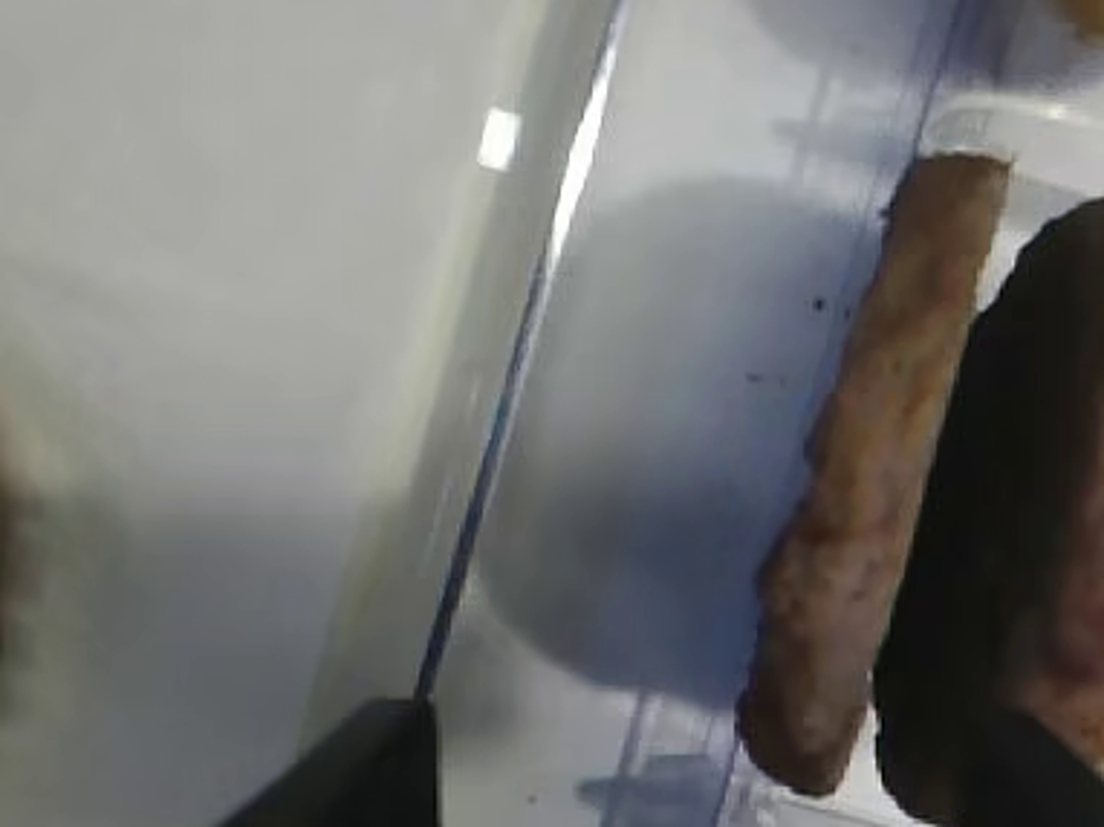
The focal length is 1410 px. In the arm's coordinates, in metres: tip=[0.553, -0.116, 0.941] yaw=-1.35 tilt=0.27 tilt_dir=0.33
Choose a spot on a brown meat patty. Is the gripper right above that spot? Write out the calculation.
Brown meat patty: at (830, 573)
Spot straight below the gripper: (732, 548)
Gap right in the image ≈ 0.013 m
Gap up in the image ≈ 0.011 m
Image right, in the arm's axes = (cos(yaw), sin(yaw)) = (cos(-1.35), sin(-1.35)) = (0.219, -0.976)
Image up, in the arm's axes = (-sin(yaw), cos(yaw)) = (0.976, 0.219)
Move = gap right · image right + gap up · image up = 0.013 · (0.219, -0.976) + 0.011 · (0.976, 0.219) = (0.014, -0.010) m
Target = tip + move = (0.553, -0.116) + (0.014, -0.010) = (0.567, -0.126) m
Distance to move = √(0.014² + (-0.010)²) = 0.017 m
Lined up (within 0.02 m)? 0.017 < 0.02, so yes
